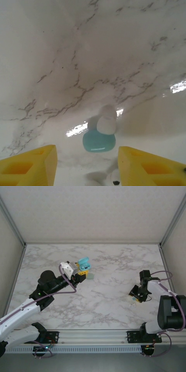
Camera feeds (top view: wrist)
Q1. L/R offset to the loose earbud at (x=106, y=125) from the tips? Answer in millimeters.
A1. right by 12 mm

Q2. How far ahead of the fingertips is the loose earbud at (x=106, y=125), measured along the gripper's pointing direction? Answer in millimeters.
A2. 11 mm

